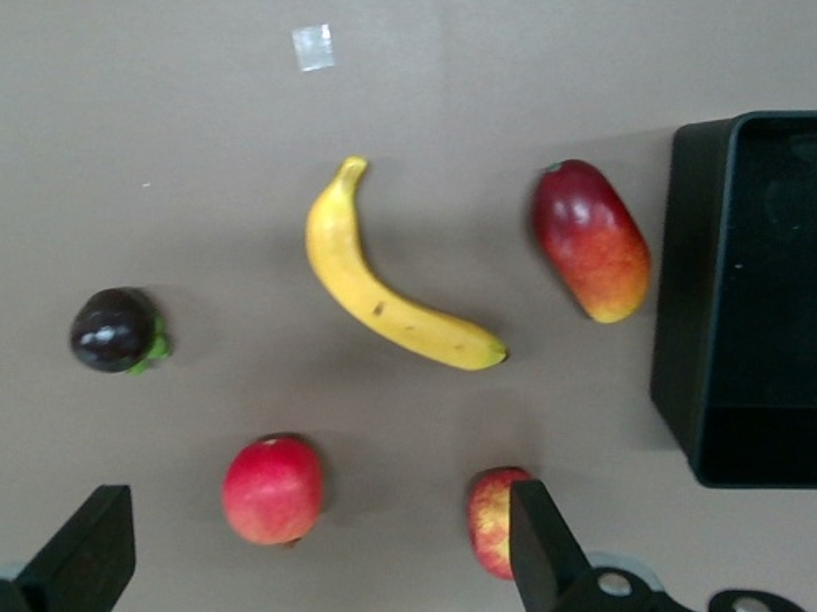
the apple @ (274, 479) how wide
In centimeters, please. 7.4 cm
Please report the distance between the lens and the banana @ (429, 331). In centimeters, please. 46.0 cm
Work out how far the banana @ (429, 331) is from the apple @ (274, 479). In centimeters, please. 15.8 cm
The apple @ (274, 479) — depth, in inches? 18.4 in
